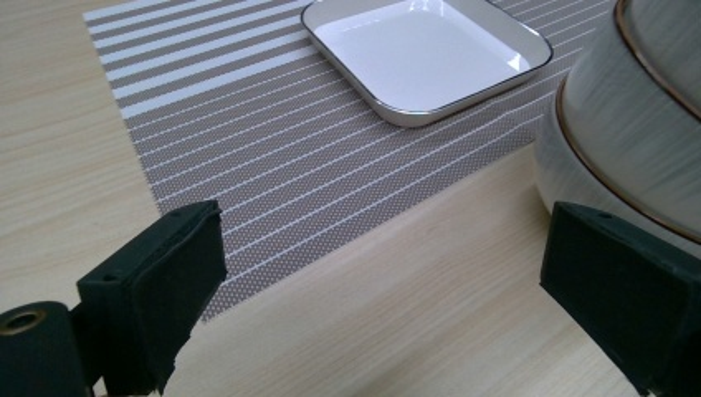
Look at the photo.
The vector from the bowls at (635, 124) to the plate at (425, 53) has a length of 7 inches.
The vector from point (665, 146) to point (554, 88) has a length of 7 inches.
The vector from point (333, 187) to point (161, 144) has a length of 4 inches.
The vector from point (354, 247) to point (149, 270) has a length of 5 inches.
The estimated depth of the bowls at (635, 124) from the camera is 5 inches.
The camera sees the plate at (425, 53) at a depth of 11 inches.
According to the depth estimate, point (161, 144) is 9 inches from the camera.
